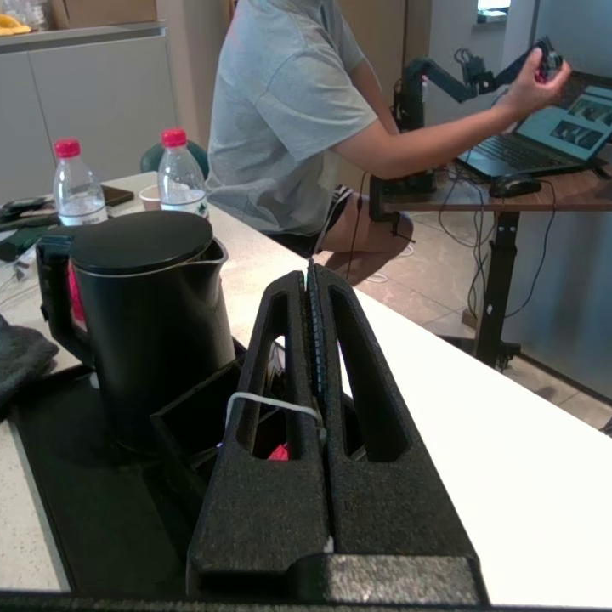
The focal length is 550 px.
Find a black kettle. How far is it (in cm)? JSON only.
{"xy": [144, 257], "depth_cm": 41.9}
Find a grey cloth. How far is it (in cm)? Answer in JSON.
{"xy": [1, 354], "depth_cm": 61.4}
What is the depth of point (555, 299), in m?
1.669
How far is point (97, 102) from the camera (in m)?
2.077
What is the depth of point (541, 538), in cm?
38.8
